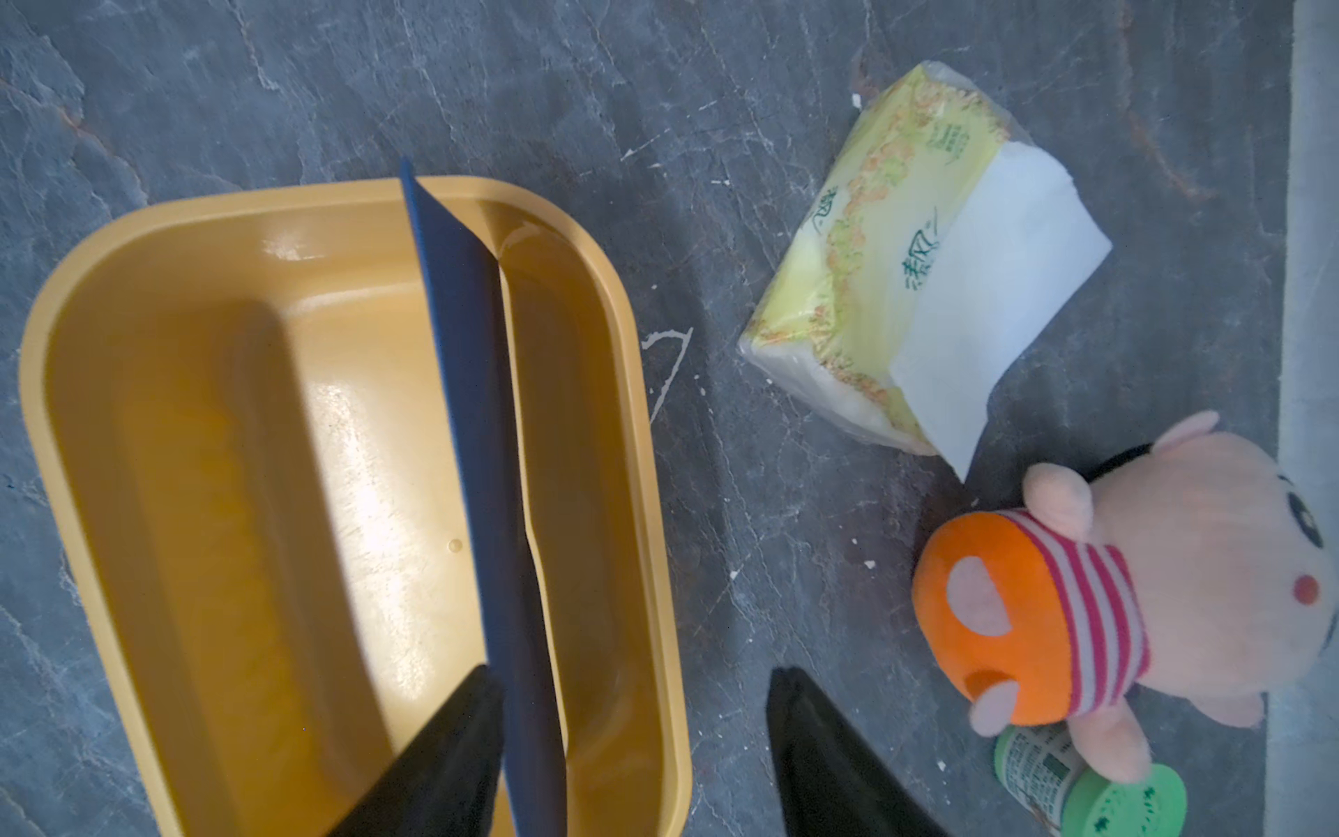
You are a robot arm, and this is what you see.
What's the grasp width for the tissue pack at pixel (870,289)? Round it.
~11 centimeters
